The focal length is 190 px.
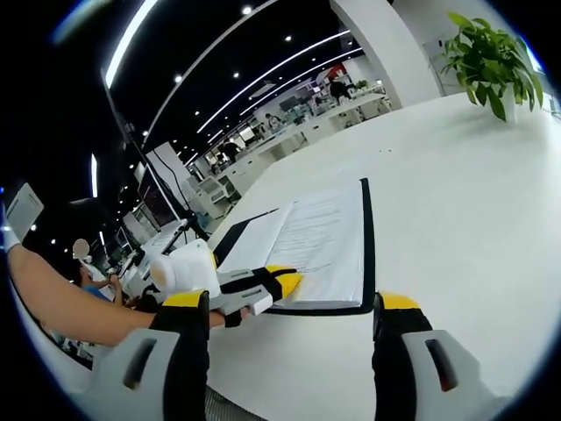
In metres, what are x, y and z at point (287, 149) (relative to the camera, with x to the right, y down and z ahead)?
(-0.010, -1.301, 3.547)

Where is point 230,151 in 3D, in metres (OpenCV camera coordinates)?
(-1.448, -1.620, 4.390)

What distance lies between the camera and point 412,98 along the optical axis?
1746 millimetres

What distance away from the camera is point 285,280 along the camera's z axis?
0.245 m

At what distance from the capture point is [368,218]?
0.296 meters

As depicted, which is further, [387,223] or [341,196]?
[341,196]

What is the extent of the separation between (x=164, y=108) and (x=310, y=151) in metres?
3.387

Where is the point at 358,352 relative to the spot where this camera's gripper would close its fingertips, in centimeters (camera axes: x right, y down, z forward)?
(6.9, 8.0, 1.7)

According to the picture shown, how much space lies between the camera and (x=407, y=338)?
7.4 centimetres

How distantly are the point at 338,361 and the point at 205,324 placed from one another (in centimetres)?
14.0

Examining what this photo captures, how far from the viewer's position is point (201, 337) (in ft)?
0.311

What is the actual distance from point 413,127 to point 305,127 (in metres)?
2.165

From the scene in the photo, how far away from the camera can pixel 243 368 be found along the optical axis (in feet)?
0.601

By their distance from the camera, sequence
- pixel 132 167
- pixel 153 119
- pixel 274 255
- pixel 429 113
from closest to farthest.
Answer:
pixel 274 255 → pixel 429 113 → pixel 153 119 → pixel 132 167

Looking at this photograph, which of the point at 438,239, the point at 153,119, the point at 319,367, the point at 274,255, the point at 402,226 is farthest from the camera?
the point at 153,119

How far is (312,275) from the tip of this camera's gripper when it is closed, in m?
0.134

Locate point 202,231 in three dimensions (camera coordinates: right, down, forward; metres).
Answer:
(-0.373, 0.077, 0.754)

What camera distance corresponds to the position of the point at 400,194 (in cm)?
29.5

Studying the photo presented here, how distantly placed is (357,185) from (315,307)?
28.7cm

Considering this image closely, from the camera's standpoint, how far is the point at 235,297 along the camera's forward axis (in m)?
0.203

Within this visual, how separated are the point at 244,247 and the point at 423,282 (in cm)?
40.4

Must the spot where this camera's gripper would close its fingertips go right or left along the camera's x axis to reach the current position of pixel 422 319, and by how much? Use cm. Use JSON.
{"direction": "right", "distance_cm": 8.8}

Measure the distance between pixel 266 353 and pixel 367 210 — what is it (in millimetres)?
286

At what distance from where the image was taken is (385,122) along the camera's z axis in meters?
0.700

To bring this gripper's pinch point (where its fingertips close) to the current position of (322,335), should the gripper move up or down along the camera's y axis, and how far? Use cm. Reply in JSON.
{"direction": "down", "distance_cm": 8.0}

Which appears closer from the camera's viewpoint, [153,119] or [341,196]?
[341,196]

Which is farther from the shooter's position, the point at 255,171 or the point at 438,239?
the point at 255,171
